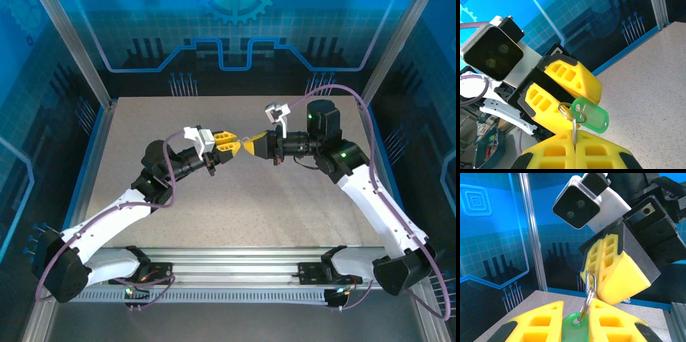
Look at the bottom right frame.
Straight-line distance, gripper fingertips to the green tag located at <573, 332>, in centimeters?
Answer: The fingertips are 2.0 cm from the green tag located at <573, 332>.
